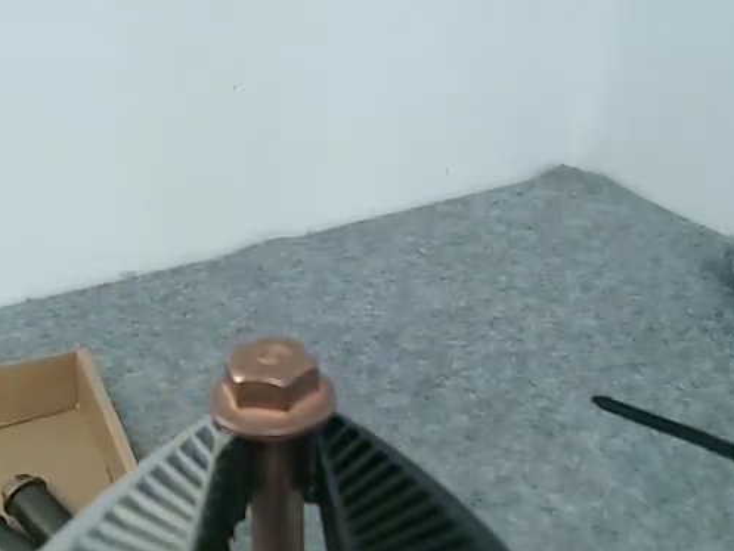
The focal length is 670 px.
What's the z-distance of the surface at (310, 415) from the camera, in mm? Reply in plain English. Along the camera's viewing axis, the surface at (310, 415) is 115 millimeters out.
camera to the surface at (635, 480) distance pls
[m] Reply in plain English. The surface at (635, 480) appears at a camera distance of 0.401 meters.
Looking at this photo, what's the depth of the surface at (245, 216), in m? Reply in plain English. From the lens, the surface at (245, 216) is about 0.567 meters away.
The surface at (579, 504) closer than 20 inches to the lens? yes
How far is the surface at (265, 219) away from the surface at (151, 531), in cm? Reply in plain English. In the real scene, the surface at (265, 219) and the surface at (151, 531) are separated by 50.5 centimeters, point to point.
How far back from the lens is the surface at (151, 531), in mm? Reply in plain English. The distance between the lens and the surface at (151, 531) is 87 millimeters.
